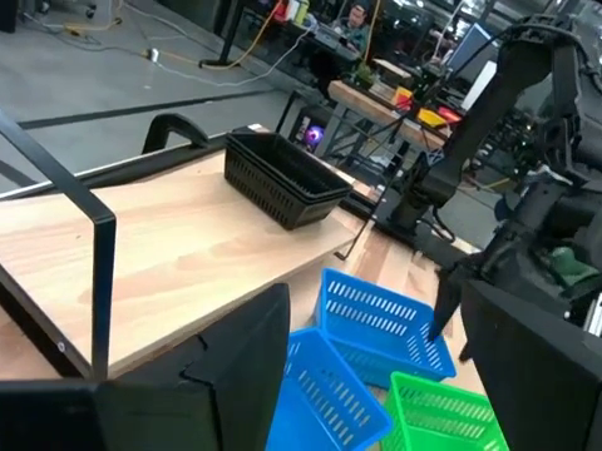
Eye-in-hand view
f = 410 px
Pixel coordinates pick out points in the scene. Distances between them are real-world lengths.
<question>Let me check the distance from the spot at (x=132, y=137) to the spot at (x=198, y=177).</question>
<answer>2.04 meters</answer>
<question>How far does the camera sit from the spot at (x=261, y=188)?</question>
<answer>0.54 meters</answer>
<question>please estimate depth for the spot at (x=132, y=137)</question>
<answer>2.37 meters</answer>
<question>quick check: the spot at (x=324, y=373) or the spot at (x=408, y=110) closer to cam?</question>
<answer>the spot at (x=324, y=373)</answer>
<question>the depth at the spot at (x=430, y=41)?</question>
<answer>3.68 meters</answer>
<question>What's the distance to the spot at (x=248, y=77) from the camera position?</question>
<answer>4.14 meters</answer>
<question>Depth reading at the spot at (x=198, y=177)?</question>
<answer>0.56 meters</answer>
